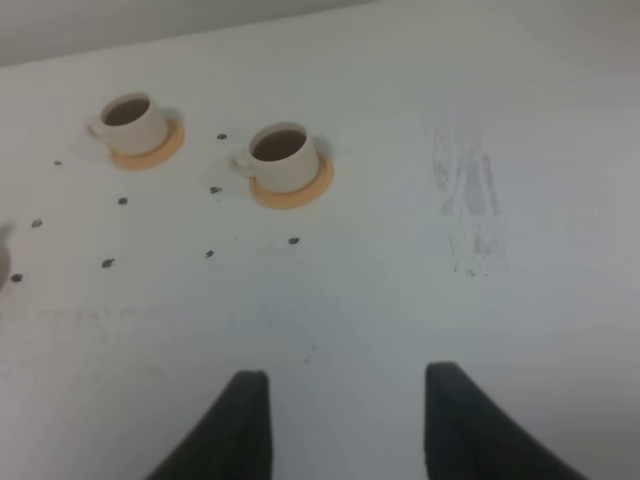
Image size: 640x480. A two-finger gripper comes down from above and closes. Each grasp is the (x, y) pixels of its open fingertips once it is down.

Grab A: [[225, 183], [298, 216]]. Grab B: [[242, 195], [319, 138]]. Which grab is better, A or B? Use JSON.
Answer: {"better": "B", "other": "slips"}

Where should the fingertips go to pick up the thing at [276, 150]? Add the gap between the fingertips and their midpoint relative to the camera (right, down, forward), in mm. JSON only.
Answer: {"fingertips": [[242, 182], [329, 153]], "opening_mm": 78, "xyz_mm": [-27, -64, 512]}

